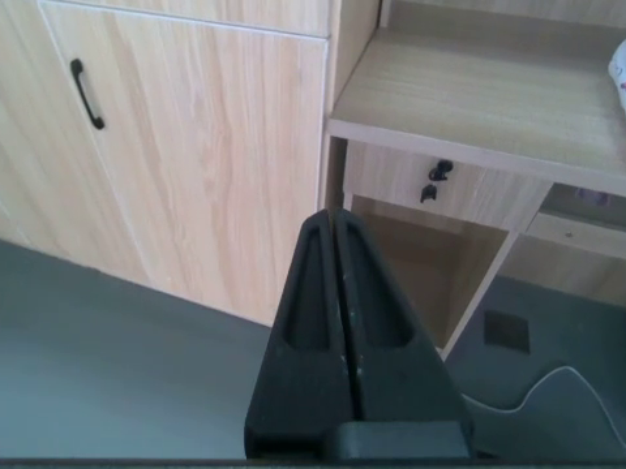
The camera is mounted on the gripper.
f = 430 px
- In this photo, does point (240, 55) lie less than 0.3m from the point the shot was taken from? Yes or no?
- No.
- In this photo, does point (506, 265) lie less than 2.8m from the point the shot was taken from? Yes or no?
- Yes.
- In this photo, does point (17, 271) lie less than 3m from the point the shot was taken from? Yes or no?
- Yes.
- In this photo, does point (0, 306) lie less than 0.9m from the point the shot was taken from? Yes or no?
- No.
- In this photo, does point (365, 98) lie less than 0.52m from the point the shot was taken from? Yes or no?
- No.
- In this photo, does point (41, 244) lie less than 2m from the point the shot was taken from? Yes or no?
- Yes.
